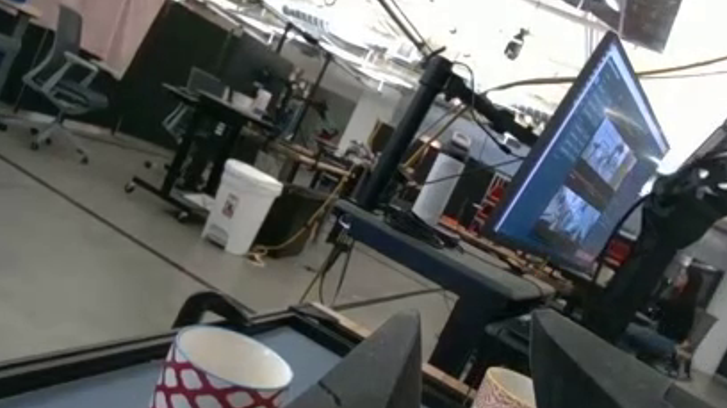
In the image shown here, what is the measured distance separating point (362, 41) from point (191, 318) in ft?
15.106

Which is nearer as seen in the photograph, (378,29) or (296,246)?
(296,246)

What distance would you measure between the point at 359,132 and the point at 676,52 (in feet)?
8.374

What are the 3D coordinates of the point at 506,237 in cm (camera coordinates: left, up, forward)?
(-26.2, -6.2, 103.1)

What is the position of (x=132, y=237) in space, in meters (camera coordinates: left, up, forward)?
(1.239, -0.188, 3.262)

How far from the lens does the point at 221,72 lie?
4.333 metres

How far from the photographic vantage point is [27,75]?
3807 mm

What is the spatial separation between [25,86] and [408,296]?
9.191ft

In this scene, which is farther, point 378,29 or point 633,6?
point 378,29

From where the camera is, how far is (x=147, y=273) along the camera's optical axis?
2.864m

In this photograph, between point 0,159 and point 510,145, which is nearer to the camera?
point 510,145

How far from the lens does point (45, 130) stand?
4.066 meters

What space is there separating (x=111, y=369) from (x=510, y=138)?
1.030 meters

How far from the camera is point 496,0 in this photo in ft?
15.111

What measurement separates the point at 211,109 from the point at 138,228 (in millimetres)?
944

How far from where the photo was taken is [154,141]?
170.54 inches

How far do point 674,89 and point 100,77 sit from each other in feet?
12.583

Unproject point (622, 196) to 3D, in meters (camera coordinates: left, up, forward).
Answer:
(-0.618, 0.018, 1.320)

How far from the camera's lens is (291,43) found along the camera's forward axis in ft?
16.926

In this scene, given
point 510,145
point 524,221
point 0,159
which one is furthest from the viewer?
point 0,159

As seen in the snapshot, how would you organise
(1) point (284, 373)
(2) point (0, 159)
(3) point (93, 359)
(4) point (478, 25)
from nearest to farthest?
(1) point (284, 373) < (3) point (93, 359) < (2) point (0, 159) < (4) point (478, 25)

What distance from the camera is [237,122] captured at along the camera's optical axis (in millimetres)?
3963

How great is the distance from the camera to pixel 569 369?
80mm
